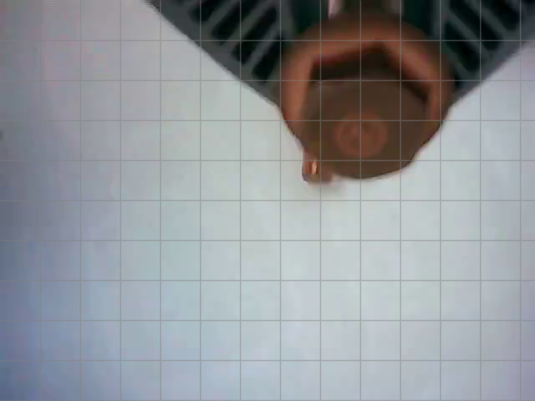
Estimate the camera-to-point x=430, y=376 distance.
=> About 27.8 centimetres
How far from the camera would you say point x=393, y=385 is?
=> About 28.2 centimetres
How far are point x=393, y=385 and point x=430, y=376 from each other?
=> About 2.7 centimetres
